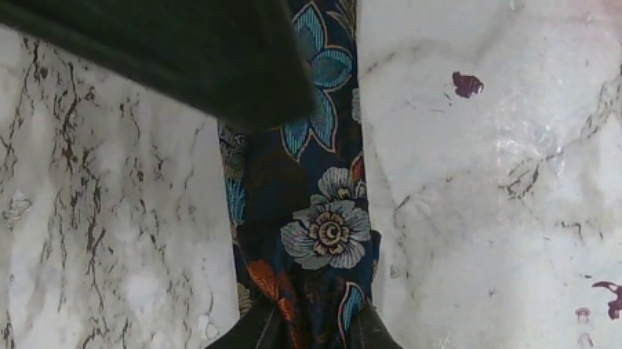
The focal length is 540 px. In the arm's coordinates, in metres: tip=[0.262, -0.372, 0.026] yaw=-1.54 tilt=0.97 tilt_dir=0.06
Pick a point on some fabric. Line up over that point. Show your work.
Fabric: pixel (305, 242)
Going straight down, the gripper lands at: (318, 310)
Offset right in the picture ≈ -0.002 m
Offset up in the picture ≈ 0.018 m
Picture right, in the arm's axes = (cos(yaw), sin(yaw)) = (cos(-1.54), sin(-1.54)) = (0.031, -1.000)
Picture up, in the arm's axes = (-sin(yaw), cos(yaw)) = (1.000, 0.031)
Move = offset right · picture right + offset up · picture up = -0.002 · (0.031, -1.000) + 0.018 · (1.000, 0.031) = (0.018, 0.003) m
Goal = tip + move = (0.262, -0.372) + (0.018, 0.003) = (0.280, -0.369) m
Distance to move = √(0.018² + 0.003²) = 0.018 m
Already lined up (within 0.02 m)? 0.018 < 0.02, so yes
